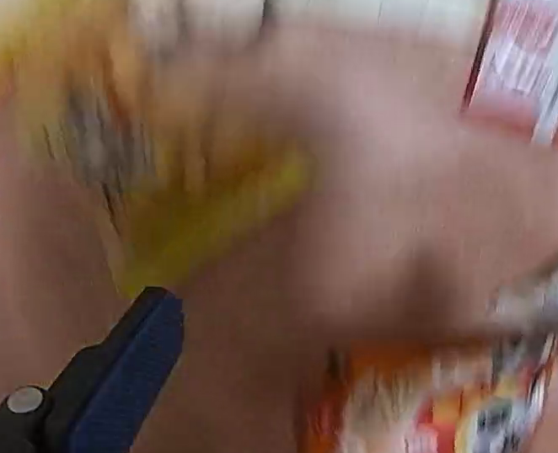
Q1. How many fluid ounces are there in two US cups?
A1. There are 16 US fluid ounces in two US cups.

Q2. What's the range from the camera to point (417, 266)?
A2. 0.170 m

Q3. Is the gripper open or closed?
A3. Can't tell, only one finger is clearly visible

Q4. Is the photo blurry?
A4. Yes, mostly

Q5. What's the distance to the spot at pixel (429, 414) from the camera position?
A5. 0.173 m

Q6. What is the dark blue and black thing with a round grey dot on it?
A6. Part of the gripper

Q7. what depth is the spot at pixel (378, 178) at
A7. 0.169 m

